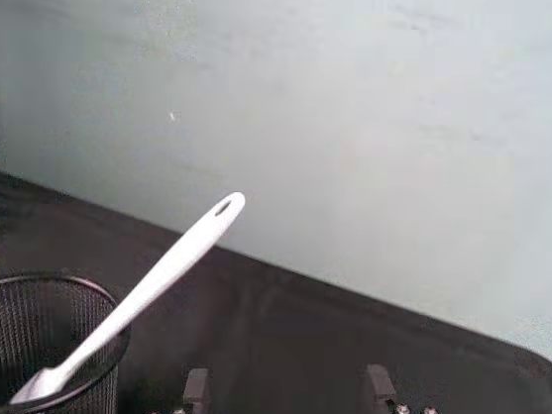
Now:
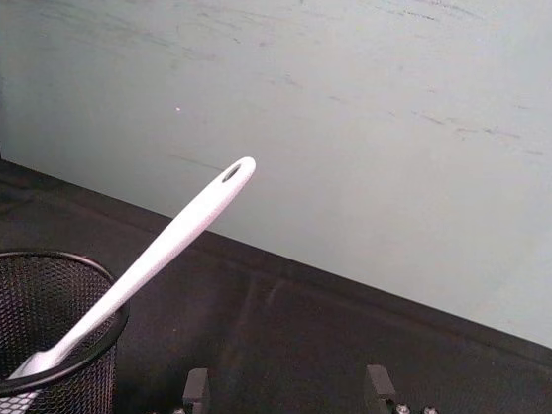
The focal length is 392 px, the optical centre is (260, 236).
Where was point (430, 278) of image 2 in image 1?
[422, 278]
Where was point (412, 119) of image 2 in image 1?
[403, 124]
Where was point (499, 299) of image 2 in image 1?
[490, 297]
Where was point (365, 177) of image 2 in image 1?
[357, 181]
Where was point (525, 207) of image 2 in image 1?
[513, 208]
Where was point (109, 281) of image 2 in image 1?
[111, 303]
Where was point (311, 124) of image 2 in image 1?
[304, 129]
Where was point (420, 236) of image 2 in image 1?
[412, 237]
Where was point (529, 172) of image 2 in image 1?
[517, 175]
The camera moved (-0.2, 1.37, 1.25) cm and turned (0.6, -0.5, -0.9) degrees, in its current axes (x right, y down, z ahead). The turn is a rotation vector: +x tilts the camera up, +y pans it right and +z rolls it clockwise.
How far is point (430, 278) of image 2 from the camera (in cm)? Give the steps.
In image 1: (422, 278)
Lens distortion: small
Without the rotation = (422, 278) rotated by (-0.6, 0.5, 0.9) degrees = (426, 285)
Disparity in y = 285 - 278 = 7 px, too small to triangulate
Depth ≈ 72.0 cm
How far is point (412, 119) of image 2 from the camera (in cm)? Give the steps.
In image 1: (403, 124)
Lens distortion: small
Without the rotation = (403, 124) rotated by (-0.6, 0.5, 0.9) degrees = (408, 130)
Disparity in y = 130 - 119 = 11 px
Pixels from centre = 130 - 236 = -106 px
Depth = (focal length × move down - pixels from centre × move ahead) / disparity = (392 × 1.37 - (-106) × 1.25) / 11 = (537.04 - (-132.5)) / 11 = 669.54 / 11 = 60.9 cm
